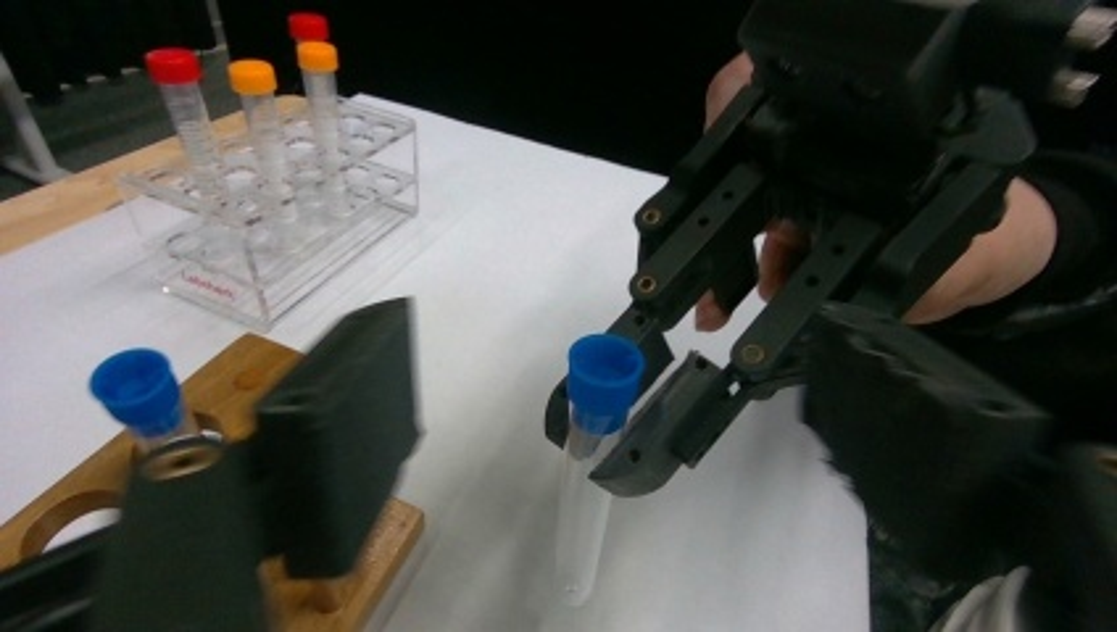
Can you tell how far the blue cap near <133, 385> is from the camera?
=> I'd say 13.4 cm.
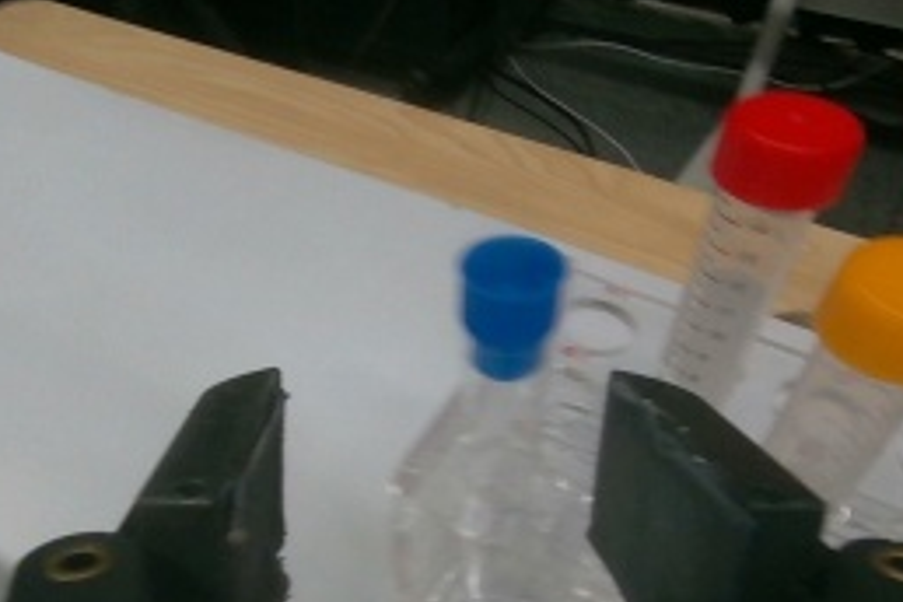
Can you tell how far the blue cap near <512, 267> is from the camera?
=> I'd say 11.6 cm.
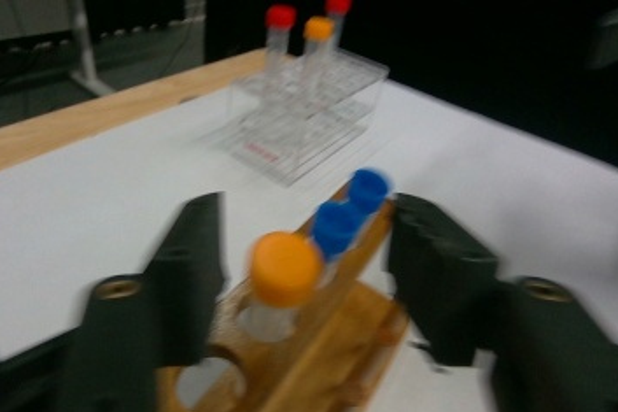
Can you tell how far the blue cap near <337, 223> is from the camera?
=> I'd say 13.1 cm.
